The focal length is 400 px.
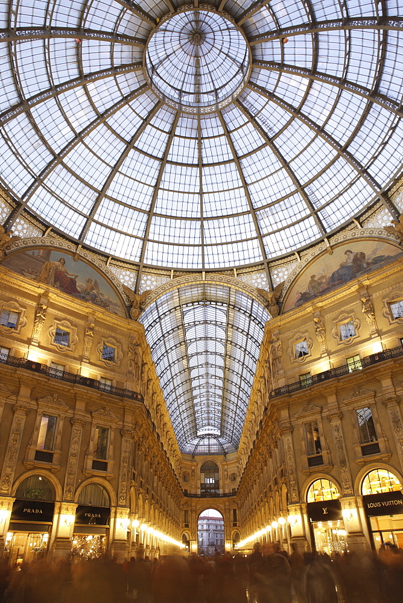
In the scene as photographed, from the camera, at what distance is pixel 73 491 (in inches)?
1065

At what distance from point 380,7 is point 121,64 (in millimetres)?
19449

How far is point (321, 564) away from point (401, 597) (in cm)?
146

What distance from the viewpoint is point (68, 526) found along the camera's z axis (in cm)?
2595

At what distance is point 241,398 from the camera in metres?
72.5

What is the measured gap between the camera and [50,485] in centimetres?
2655

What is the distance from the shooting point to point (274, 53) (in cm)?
3294

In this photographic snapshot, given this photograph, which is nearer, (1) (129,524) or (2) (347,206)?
(1) (129,524)

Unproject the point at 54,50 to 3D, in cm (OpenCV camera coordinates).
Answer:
(-1060, -1813, 2911)

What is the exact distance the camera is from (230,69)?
35500mm

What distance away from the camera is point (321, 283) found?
117 ft

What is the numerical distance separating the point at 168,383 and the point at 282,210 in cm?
3713

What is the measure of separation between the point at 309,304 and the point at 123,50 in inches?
1012

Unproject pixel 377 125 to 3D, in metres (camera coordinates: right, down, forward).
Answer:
(13.93, -13.93, 31.95)

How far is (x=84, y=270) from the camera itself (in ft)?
120

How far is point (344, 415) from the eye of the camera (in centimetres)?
2859

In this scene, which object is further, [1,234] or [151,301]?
[151,301]

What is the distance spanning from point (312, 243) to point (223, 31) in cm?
1941

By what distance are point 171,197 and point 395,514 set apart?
33050 mm

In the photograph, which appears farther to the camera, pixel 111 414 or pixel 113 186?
pixel 113 186

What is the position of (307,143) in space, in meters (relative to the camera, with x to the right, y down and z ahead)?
(9.68, -14.35, 36.69)
